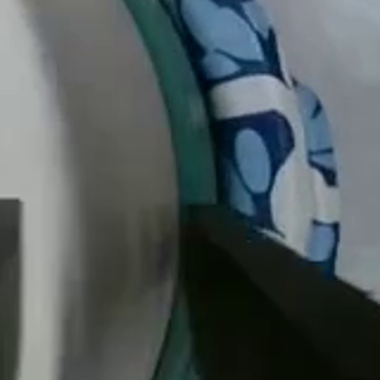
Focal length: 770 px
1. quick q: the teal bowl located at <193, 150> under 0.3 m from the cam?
yes
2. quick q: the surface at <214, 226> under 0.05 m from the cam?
no
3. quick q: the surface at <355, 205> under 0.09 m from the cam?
no
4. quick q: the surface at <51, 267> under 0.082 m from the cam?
no
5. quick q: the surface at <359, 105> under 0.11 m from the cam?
no
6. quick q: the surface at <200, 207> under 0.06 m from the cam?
no
